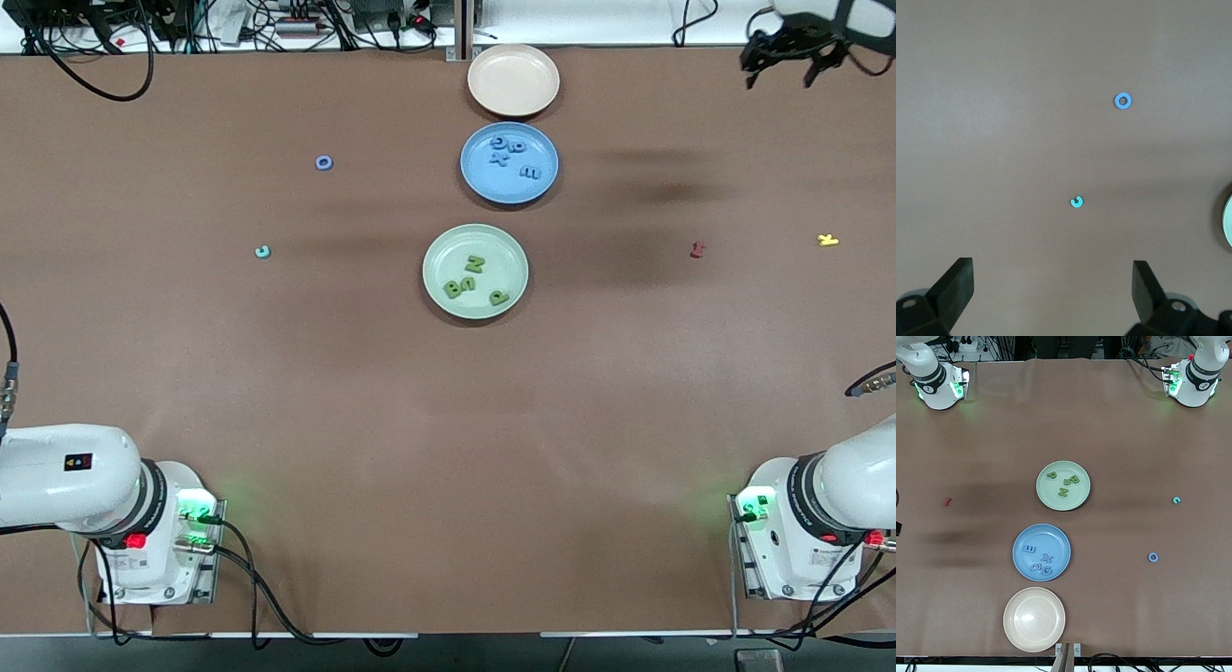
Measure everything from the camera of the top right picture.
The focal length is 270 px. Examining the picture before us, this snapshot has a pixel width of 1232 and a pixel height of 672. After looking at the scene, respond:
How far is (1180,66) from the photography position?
553 millimetres

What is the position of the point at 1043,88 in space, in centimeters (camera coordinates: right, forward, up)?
(-4.0, 55.5, 16.3)

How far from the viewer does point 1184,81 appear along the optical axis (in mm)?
558

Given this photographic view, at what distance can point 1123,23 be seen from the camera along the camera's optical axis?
0.539 metres

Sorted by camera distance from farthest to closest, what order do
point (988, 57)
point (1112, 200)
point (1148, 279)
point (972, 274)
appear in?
point (1112, 200) → point (988, 57) → point (972, 274) → point (1148, 279)

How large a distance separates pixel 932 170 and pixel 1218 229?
0.649m

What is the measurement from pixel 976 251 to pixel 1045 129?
1.021 feet

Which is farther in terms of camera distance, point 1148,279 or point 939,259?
point 939,259

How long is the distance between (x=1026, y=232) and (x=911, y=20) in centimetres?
48.4

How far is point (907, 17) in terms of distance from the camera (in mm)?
531

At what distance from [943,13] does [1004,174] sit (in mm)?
334

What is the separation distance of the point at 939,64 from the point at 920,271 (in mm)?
453

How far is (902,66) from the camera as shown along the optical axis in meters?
0.544

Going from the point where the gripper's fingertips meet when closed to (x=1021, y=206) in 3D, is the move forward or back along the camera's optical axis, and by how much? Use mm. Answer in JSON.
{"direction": "forward", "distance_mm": 428}

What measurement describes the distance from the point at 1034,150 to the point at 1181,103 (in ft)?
1.067

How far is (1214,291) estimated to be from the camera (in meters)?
0.633

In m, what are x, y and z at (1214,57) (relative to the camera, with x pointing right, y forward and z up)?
(0.310, 0.552, 0.228)

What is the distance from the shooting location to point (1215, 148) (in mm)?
581

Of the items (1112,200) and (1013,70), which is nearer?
(1013,70)

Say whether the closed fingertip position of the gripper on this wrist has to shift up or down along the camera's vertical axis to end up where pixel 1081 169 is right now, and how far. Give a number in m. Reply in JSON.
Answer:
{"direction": "up", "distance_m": 0.060}

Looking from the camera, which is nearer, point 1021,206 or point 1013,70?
point 1013,70

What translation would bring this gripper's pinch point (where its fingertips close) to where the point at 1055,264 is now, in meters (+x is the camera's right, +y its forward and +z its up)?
(-0.012, 0.450, -0.155)

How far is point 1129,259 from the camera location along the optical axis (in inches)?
24.24

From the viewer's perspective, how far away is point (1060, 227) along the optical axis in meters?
0.601

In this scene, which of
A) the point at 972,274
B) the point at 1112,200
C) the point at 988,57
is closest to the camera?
the point at 972,274

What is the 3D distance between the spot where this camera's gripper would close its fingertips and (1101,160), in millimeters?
433

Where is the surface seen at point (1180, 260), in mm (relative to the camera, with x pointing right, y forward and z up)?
(271, 619, -216)
